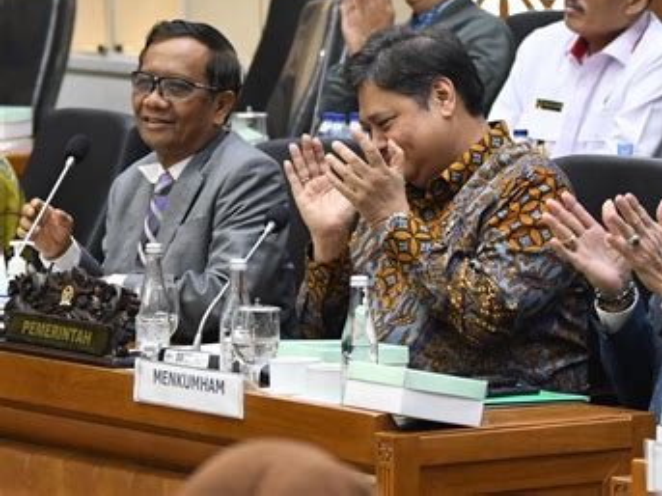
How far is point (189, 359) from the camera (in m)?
5.847
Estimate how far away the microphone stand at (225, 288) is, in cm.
657.4
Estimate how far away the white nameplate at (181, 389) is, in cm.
577.4
